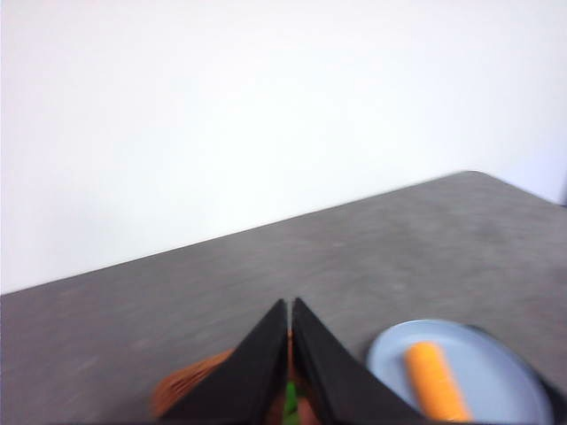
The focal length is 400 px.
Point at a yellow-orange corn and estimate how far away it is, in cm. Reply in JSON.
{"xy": [436, 381], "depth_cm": 47.9}
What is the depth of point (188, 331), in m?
0.583
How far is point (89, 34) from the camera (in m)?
0.530
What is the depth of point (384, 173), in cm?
96.6
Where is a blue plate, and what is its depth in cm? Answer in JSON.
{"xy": [514, 390], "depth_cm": 50.6}
